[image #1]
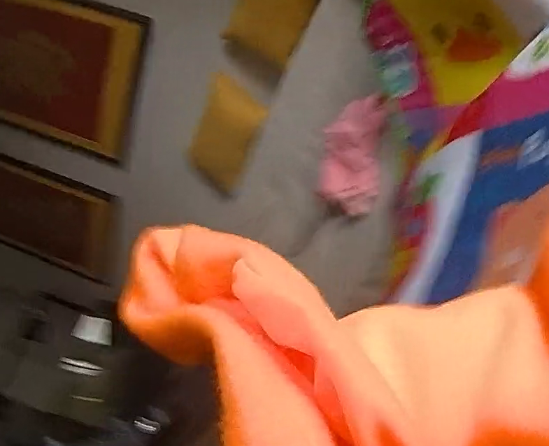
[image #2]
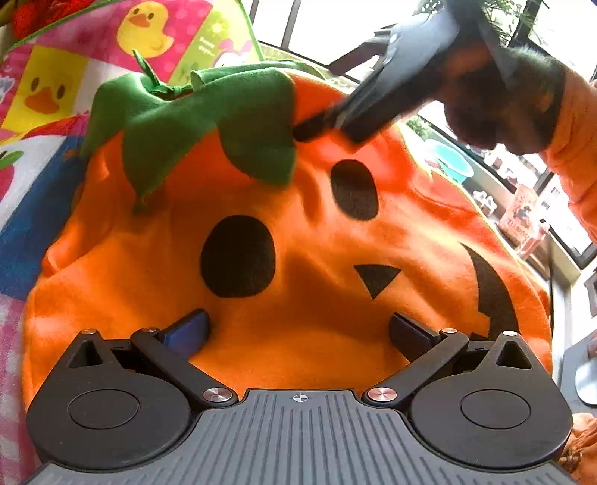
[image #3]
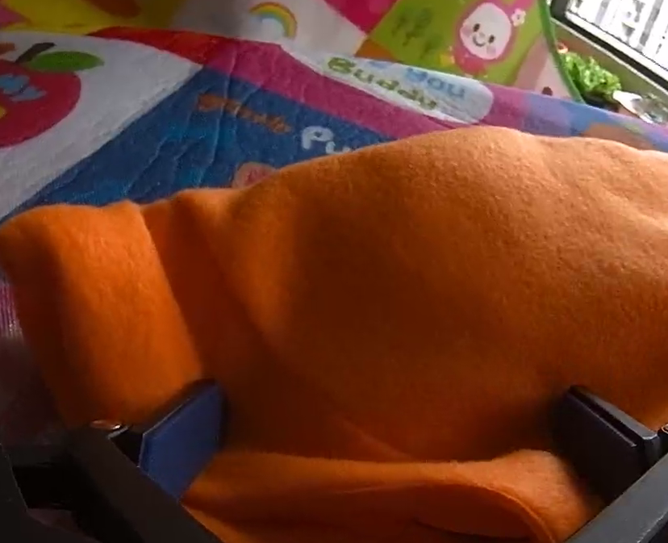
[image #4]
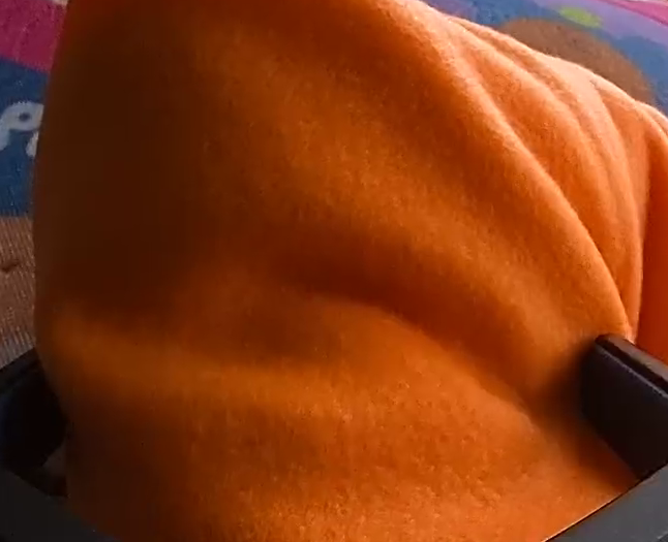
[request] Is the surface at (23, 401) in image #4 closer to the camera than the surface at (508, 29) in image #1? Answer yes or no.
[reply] Yes.
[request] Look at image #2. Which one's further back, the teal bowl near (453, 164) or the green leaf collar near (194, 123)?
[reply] The teal bowl.
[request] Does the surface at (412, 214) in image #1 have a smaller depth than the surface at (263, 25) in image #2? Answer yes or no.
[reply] Yes.
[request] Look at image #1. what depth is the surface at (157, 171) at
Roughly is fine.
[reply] 2.1 m.
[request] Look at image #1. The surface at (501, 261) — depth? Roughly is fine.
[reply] 0.3 m.
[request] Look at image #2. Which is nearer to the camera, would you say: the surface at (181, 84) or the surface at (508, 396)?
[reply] The surface at (508, 396).
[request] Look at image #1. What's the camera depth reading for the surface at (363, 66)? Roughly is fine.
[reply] 1.3 m.
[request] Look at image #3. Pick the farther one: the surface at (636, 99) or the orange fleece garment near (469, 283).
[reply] The surface at (636, 99).
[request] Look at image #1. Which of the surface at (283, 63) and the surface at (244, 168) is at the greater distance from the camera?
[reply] The surface at (244, 168).
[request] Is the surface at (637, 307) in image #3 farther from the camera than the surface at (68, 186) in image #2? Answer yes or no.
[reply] No.
